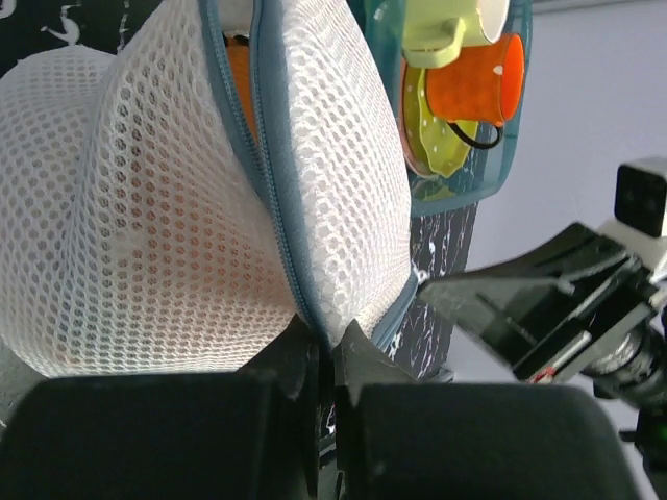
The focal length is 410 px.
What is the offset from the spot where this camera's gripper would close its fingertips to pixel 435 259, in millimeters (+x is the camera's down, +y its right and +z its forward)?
(-10, 161, 498)

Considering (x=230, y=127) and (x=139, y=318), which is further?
(x=139, y=318)

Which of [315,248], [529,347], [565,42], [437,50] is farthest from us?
[565,42]

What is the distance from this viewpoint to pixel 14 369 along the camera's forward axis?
0.21 m

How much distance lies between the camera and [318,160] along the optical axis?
106 mm

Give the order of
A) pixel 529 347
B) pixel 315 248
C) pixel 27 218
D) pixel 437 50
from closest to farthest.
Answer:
pixel 315 248 < pixel 27 218 < pixel 529 347 < pixel 437 50

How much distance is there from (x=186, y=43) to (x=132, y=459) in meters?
0.11

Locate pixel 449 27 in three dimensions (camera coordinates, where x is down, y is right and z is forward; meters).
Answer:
(-0.183, 0.093, 0.325)

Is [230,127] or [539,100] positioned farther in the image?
[539,100]

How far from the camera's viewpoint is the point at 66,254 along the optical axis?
0.12 metres

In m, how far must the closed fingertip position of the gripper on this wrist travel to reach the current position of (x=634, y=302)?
0.20

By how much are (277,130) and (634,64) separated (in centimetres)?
80.8

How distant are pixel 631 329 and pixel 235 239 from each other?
25.3 cm

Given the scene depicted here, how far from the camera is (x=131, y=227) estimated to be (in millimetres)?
120

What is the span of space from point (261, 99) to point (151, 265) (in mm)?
62

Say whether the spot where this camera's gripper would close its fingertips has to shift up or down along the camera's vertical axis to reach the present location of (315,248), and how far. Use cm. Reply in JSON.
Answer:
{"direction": "up", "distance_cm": 2.1}

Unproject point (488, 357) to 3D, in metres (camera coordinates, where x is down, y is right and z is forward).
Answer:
(0.210, 0.309, 0.815)

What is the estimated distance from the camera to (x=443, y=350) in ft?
2.52

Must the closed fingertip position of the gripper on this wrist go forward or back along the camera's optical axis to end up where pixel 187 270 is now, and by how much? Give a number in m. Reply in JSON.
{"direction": "back", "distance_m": 0.024}

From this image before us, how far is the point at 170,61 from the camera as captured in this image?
110mm

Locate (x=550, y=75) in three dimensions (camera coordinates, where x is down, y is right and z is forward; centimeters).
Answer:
(-32.4, 39.2, 73.1)

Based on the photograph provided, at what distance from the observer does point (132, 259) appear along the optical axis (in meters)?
0.12

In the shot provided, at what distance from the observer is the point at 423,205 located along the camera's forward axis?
1.234ft

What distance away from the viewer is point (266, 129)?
97mm

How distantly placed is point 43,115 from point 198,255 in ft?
0.24
